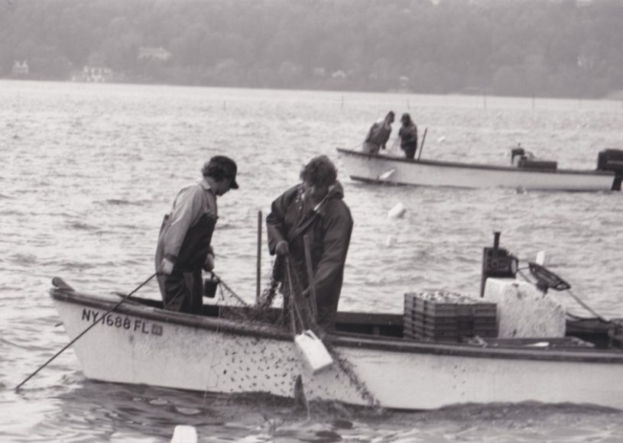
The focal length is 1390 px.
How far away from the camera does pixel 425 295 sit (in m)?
12.1

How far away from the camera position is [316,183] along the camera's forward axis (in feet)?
35.2

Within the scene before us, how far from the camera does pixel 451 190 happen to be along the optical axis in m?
34.9

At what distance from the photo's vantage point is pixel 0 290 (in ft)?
58.6

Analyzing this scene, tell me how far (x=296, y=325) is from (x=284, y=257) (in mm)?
606

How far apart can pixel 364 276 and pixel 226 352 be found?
9659 millimetres

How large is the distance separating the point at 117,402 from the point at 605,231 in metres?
20.1

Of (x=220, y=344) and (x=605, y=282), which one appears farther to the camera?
(x=605, y=282)

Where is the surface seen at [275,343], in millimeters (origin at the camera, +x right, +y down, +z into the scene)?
(-292, 990, 11289)

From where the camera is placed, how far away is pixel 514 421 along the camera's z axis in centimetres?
1152

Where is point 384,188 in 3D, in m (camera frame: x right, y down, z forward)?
(1.84, -0.83, 34.91)

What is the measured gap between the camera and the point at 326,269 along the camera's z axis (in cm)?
1089

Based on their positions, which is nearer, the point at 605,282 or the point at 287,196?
the point at 287,196

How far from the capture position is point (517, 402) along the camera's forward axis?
1141 cm

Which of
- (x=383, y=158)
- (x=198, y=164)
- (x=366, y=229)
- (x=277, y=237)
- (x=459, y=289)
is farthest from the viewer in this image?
(x=198, y=164)

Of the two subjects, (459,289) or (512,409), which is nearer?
(512,409)

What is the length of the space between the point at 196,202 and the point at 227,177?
34cm

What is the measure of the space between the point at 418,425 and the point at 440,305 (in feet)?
3.42

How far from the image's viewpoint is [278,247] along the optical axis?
10.8 m

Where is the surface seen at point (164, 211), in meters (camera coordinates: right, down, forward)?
(-3.21, -0.21, 30.38)

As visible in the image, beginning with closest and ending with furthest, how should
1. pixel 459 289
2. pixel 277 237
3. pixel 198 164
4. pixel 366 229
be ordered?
pixel 277 237 → pixel 459 289 → pixel 366 229 → pixel 198 164

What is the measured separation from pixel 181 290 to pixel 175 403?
97 centimetres

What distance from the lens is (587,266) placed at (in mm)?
23969
